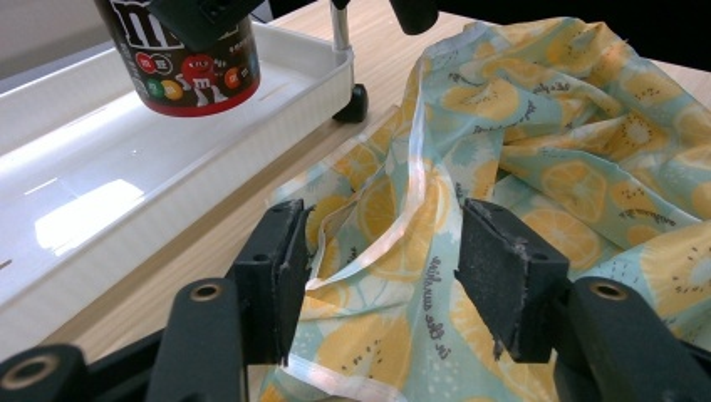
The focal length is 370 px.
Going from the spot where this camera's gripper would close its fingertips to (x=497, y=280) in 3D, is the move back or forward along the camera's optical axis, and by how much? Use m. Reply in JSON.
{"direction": "back", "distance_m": 0.032}

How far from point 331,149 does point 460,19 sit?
0.305 meters

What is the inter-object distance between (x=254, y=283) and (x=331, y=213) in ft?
0.481

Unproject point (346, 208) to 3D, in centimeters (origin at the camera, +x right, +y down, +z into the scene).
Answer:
(-0.6, 0.4, 21.4)

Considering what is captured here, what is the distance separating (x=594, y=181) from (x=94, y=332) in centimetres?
31.9

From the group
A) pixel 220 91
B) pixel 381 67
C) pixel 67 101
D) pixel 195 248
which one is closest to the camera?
pixel 220 91

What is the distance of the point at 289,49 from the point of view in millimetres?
335

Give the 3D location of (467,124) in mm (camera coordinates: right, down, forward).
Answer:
(60, -41, 196)

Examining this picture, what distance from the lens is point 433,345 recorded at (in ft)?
0.376

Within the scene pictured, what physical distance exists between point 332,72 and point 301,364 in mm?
204

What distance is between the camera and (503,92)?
8.17 inches

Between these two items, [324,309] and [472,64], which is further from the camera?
[472,64]

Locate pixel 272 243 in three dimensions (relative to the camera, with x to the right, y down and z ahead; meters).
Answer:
(-0.018, 0.009, 0.079)

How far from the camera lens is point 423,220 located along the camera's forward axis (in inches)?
5.83

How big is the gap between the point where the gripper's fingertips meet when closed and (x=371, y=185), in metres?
0.100

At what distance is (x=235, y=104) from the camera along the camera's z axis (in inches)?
7.40

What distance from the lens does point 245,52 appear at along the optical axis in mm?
181

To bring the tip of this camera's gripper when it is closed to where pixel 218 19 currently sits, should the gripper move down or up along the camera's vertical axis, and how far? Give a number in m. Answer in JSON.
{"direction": "up", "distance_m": 0.081}

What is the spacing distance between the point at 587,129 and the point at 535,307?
0.732 feet

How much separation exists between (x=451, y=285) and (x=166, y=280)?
7.64 inches

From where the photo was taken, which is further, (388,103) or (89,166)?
(388,103)

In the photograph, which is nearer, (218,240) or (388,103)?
(218,240)

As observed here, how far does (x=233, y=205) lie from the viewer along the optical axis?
0.280 metres

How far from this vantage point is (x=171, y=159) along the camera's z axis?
11.02 inches

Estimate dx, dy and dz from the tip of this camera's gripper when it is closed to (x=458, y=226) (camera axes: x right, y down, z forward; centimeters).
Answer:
(3.0, 0.2, 2.7)

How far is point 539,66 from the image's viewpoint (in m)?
0.234

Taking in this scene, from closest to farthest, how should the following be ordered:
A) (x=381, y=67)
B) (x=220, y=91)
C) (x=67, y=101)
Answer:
(x=220, y=91) < (x=67, y=101) < (x=381, y=67)
